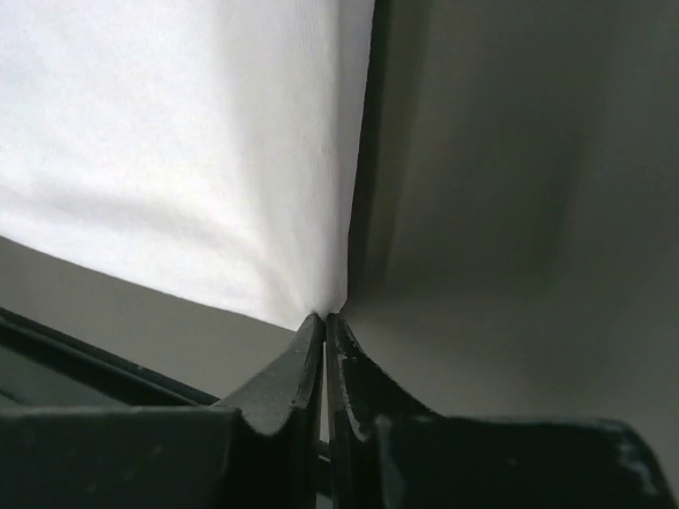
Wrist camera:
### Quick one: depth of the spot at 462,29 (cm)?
It's 10 cm away.

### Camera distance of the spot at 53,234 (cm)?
Roughly 21 cm from the viewpoint.

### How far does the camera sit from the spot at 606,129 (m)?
Maybe 0.10 m.

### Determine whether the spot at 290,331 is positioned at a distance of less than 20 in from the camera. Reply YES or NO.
YES.

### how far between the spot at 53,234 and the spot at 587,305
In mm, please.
Roughly 216 mm.

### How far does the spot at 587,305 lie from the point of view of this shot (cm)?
That's 12 cm.

